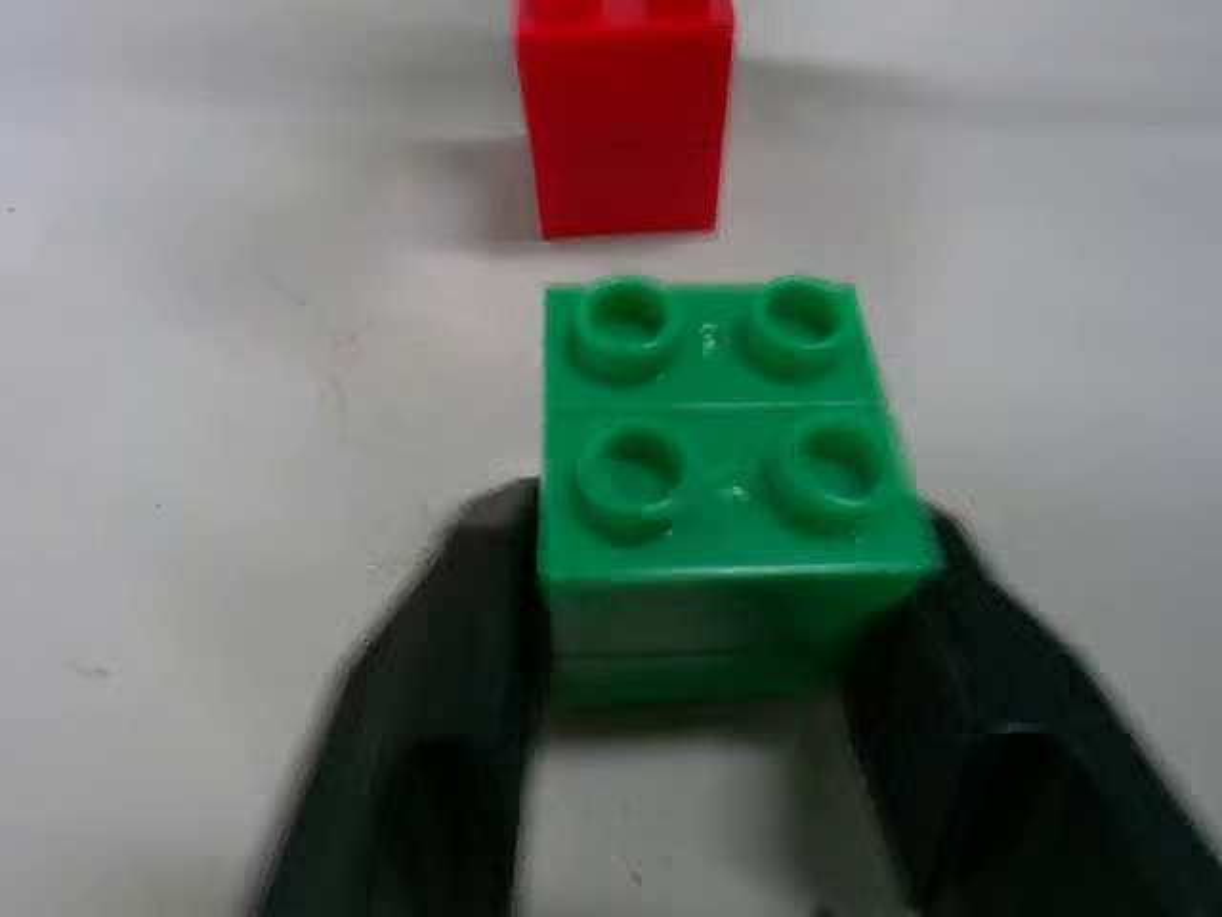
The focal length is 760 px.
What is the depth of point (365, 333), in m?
0.12
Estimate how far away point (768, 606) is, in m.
0.07
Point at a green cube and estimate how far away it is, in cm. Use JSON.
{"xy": [732, 516], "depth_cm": 7.0}
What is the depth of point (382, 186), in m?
0.14
